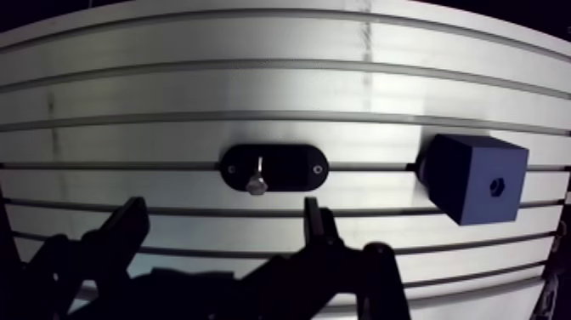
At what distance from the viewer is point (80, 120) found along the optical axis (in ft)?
1.018

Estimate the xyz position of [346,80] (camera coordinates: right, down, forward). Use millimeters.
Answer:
(61, -84, 299)

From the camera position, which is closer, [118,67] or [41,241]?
[118,67]

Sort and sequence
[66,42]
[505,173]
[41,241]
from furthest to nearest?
[41,241] → [66,42] → [505,173]

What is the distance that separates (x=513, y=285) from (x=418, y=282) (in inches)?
6.77

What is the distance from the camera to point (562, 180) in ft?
1.091

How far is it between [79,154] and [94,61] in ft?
0.341

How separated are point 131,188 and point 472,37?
0.406 meters

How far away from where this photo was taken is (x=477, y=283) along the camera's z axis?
0.369 metres

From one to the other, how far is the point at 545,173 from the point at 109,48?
21.49 inches

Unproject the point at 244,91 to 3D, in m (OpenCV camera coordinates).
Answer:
(-0.036, -0.073, 0.301)

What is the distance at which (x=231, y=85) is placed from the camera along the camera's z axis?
11.78 inches

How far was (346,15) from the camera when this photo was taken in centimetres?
28.8

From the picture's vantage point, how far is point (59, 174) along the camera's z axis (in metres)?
0.319

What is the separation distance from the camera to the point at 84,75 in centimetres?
29.6

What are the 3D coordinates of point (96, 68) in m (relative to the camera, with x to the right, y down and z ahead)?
(-0.194, -0.105, 0.289)

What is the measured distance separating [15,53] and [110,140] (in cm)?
18.3

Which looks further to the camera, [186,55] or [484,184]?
[186,55]

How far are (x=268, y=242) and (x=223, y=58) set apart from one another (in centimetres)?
19.3

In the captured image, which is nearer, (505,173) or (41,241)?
(505,173)

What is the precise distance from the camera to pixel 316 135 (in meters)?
0.314

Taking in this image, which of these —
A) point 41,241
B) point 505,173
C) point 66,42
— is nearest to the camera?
point 505,173

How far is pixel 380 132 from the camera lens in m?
0.314
